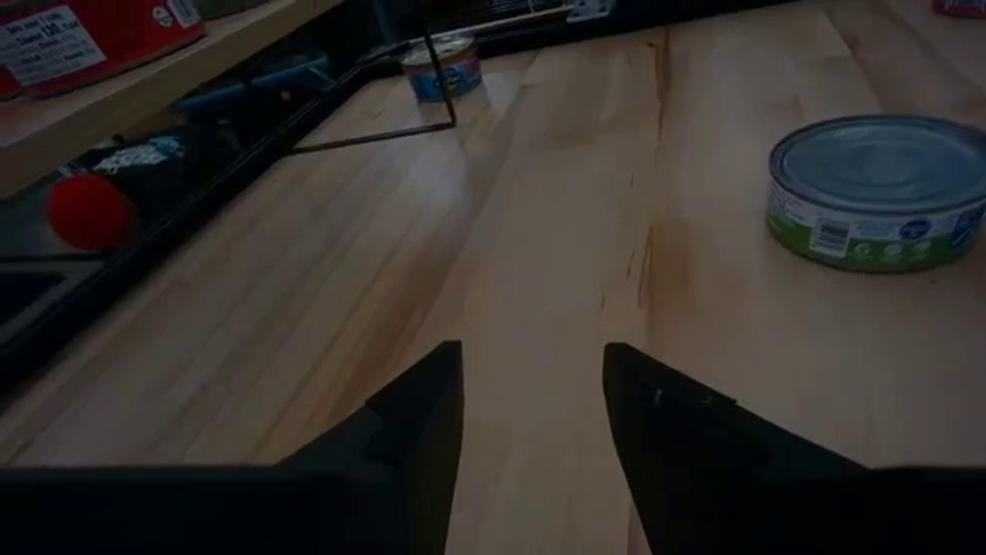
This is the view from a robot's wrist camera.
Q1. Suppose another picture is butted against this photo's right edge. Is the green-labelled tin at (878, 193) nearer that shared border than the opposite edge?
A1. yes

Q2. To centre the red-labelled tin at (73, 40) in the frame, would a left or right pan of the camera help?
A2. left

